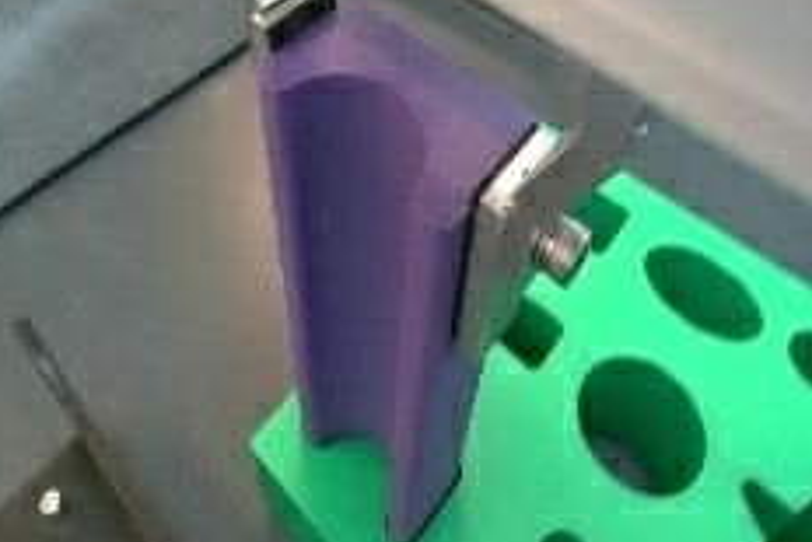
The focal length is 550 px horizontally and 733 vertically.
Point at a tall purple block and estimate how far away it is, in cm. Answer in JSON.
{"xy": [383, 148], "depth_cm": 12.9}
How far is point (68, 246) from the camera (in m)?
0.368
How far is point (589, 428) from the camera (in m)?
0.273
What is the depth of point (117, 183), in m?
0.397
